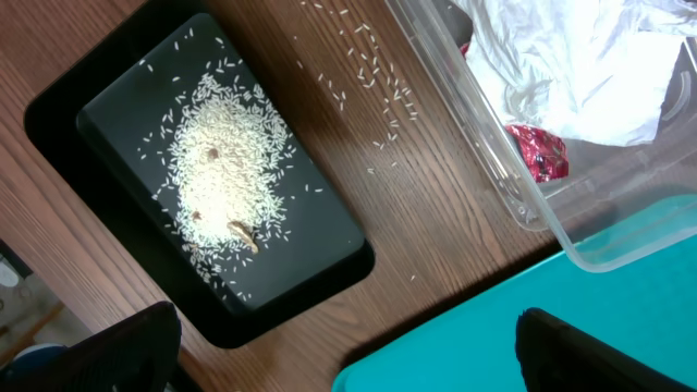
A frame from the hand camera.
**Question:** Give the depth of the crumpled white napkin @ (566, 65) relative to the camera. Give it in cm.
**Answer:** about 23.1 centimeters

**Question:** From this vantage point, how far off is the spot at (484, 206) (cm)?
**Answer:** about 32.4 centimeters

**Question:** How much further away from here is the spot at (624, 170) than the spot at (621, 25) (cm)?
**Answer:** about 6.2 centimeters

